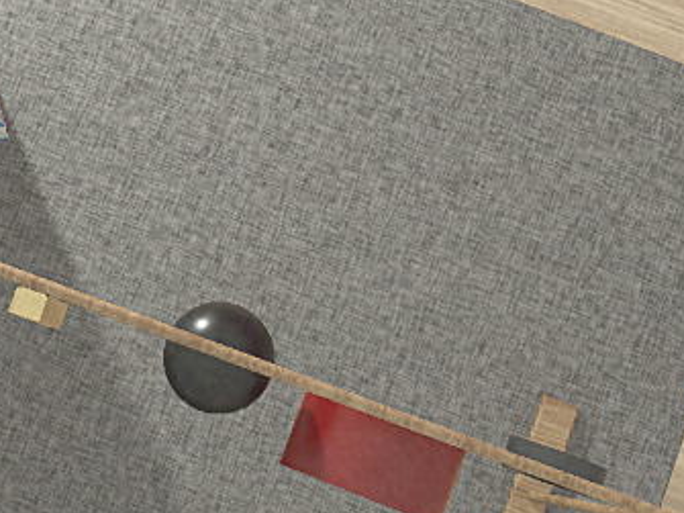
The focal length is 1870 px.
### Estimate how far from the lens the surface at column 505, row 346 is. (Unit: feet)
Roughly 5 ft from the viewpoint.

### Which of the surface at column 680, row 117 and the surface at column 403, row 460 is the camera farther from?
I'd go with the surface at column 680, row 117.

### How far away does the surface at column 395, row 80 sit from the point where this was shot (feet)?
Looks like 5 ft.

